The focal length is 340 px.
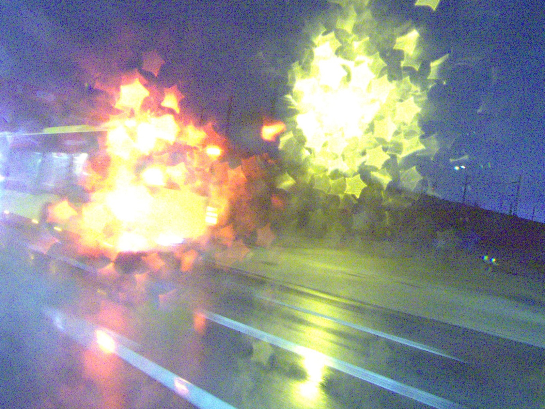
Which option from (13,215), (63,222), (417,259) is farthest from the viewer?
(417,259)

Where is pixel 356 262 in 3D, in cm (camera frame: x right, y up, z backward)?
(335, -221, -1332)

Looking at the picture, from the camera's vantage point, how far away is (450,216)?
165 feet

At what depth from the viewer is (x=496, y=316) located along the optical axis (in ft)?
23.2

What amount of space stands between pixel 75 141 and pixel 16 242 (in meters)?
2.99

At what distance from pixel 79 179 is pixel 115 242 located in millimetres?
2352

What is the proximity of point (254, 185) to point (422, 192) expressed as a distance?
33.5 meters

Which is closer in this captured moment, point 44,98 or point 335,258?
point 335,258

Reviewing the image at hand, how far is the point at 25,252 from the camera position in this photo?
7.61 metres

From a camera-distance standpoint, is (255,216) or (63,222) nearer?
(63,222)

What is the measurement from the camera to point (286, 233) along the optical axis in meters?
21.0

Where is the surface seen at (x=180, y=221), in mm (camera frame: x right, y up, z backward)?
(-2018, -363, -7389)

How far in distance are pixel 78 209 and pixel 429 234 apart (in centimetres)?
3911

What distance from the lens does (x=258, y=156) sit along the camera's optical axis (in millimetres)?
34594

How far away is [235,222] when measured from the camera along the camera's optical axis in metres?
21.8

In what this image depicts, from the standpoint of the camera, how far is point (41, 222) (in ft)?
28.8

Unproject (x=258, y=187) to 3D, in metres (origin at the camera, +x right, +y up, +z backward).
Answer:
(-1.16, 1.34, -28.55)

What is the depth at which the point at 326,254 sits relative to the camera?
14.9 meters

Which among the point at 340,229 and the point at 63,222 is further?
the point at 340,229

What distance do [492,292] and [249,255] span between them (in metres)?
7.65

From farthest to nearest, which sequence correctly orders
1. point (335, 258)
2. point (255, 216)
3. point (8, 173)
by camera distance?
point (255, 216), point (335, 258), point (8, 173)

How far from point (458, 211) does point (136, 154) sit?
5605 cm

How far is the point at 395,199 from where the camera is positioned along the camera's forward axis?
4503 centimetres
